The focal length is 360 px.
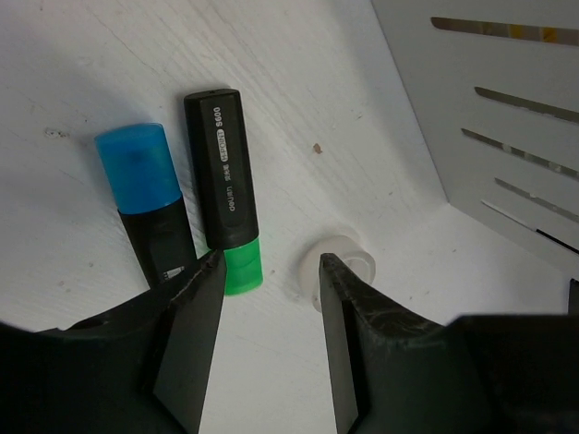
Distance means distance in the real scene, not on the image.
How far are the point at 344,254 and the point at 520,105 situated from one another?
0.401 ft

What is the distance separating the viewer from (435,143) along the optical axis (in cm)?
22.2

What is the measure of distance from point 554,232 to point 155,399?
0.204 metres

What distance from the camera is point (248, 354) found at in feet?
0.828

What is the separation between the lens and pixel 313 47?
0.550 ft

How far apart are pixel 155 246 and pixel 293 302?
116 millimetres

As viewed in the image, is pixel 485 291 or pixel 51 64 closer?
pixel 51 64

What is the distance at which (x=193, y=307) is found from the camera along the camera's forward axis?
102 millimetres

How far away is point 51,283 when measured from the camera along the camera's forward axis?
0.163 m

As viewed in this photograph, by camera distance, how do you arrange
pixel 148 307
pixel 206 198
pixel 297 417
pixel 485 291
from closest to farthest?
pixel 148 307
pixel 206 198
pixel 297 417
pixel 485 291

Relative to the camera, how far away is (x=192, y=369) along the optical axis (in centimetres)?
10.2

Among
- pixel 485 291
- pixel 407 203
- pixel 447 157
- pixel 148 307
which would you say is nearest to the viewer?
pixel 148 307

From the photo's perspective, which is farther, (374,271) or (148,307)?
(374,271)

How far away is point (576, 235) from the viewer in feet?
0.576

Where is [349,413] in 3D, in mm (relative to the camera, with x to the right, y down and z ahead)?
(14, 46, 84)

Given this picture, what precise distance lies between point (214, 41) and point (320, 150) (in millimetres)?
78

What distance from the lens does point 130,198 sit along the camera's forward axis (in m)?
0.146

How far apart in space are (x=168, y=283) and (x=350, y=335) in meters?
0.055

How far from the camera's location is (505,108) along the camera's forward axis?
15.1 cm

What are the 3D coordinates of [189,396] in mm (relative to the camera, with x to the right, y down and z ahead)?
(-28, 50, 100)

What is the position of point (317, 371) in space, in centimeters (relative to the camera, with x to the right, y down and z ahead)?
(2.3, 13.1, 30.5)

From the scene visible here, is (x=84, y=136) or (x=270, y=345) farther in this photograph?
(x=270, y=345)

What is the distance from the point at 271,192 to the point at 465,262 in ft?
0.750
